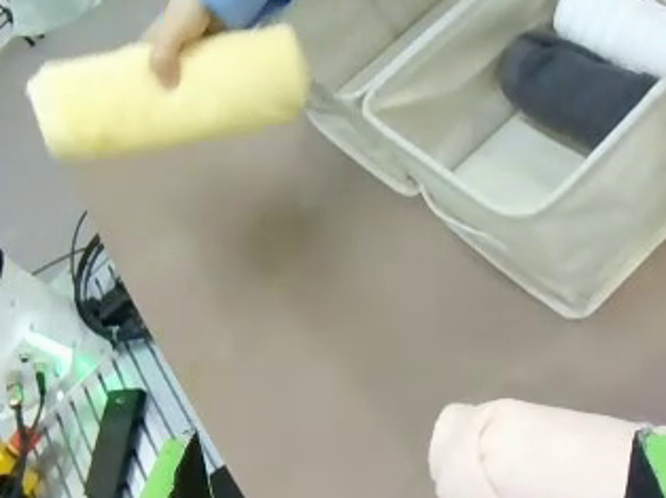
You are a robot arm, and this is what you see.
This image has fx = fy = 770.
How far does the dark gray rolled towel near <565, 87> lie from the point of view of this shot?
About 63.6 cm
